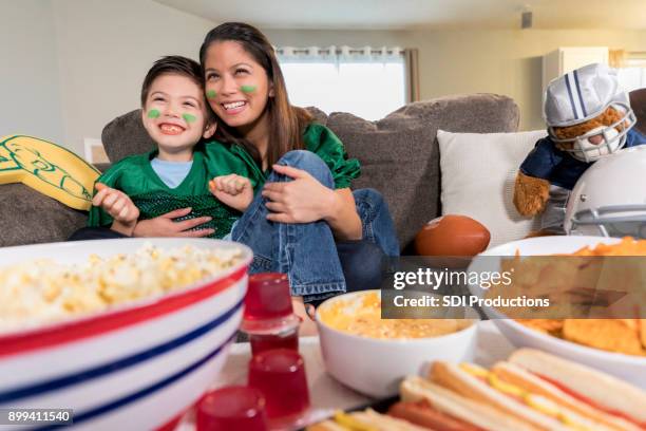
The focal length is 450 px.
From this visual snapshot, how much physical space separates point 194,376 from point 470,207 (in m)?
1.28

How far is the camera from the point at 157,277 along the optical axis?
0.34 m

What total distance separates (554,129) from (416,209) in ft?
2.04

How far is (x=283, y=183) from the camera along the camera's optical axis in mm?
992

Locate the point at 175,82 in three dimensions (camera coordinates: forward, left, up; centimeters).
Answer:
(123, 41, 37)

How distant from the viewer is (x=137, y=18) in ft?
11.5

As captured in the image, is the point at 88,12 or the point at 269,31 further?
the point at 269,31

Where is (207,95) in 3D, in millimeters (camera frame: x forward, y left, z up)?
(1254, 325, 337)

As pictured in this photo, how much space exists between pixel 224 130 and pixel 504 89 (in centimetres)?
490

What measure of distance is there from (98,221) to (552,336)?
117cm

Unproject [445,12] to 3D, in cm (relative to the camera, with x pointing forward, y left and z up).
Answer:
(450, -124, 205)

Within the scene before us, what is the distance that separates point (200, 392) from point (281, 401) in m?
0.07

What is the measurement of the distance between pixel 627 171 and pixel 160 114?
109 cm

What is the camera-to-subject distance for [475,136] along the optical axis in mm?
1551

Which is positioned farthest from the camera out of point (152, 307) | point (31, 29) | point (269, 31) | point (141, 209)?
point (269, 31)

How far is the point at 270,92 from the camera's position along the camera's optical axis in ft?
4.32

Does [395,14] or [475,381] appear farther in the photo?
[395,14]

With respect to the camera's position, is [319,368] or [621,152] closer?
[319,368]

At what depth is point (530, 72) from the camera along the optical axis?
5367 mm

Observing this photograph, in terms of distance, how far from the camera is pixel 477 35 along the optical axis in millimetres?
5238

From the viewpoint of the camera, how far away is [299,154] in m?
1.06

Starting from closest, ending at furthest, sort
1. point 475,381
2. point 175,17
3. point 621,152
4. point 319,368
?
point 475,381 < point 319,368 < point 621,152 < point 175,17

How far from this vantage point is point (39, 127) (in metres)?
2.68
